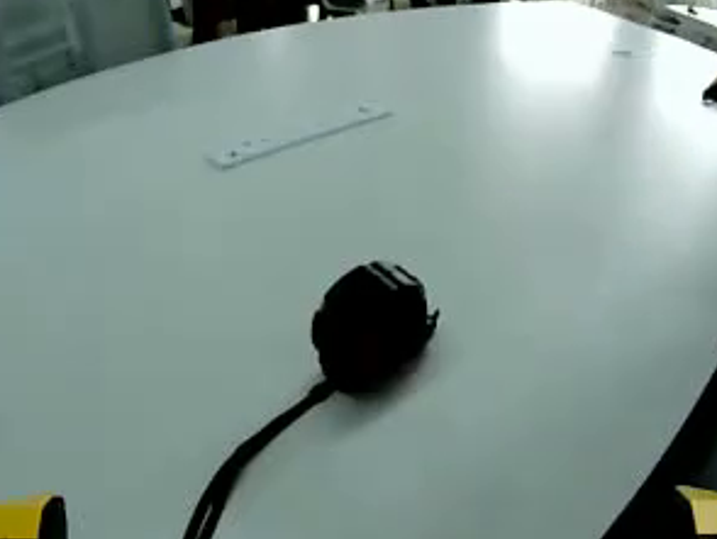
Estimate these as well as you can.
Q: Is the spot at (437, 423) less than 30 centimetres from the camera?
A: nope
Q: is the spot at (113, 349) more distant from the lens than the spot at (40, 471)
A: yep
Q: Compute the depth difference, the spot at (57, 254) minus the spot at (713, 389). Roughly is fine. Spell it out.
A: twelve centimetres
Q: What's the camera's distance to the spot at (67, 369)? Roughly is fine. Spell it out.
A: thirty-nine centimetres
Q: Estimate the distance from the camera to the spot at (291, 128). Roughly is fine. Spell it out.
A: seventy-two centimetres
